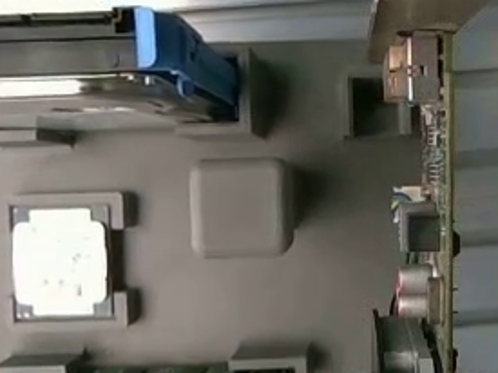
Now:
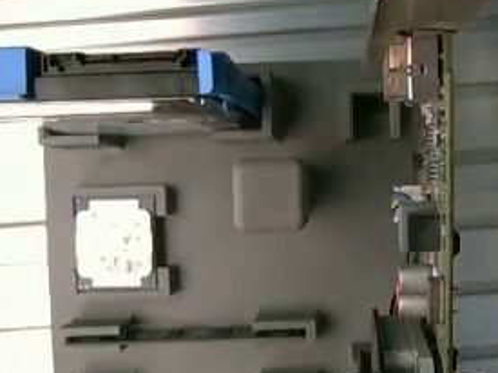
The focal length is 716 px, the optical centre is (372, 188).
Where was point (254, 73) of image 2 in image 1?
[230, 52]
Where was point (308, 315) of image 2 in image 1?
[298, 351]
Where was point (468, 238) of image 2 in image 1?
[492, 255]
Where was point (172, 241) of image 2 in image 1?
[132, 260]
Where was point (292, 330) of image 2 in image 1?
[278, 370]
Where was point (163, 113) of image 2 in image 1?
[99, 97]
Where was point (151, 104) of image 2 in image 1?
[77, 83]
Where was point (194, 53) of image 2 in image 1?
[132, 12]
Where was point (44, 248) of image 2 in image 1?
out of view
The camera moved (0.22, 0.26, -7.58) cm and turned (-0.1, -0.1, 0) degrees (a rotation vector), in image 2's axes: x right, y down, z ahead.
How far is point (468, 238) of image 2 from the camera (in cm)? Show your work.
Match in image 1: (492, 255)
Lens distortion: small
With the camera's turn undone = (492, 255) rotated by (0.1, 0.1, 0) degrees = (493, 254)
Disparity in x = 493 - 468 = 25 px
Pixels from centre = 493 - 372 = 121 px
Depth = (focal length * move right - pixels from centre * move ahead) / disparity = (716 * 0.22 - 121 * (-7.58)) / 25 = (157.52 - (-917.18)) / 25 = 1074.7 / 25 = 43.0 cm
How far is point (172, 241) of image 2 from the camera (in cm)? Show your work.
Match in image 1: (132, 260)
Lens distortion: small
With the camera's turn undone = (132, 260) rotated by (0.1, 0.1, 0) degrees = (133, 259)
Disparity in x = 133 - 172 = -39 px
Pixels from centre = 133 - 372 = -239 px
Depth = (focal length * move right - pixels from centre * move ahead) / disparity = (716 * 0.22 - (-239) * (-7.58)) / (-39) = (157.52 - 1811.62) / (-39) = -1654.1 / (-39) = 42.4 cm
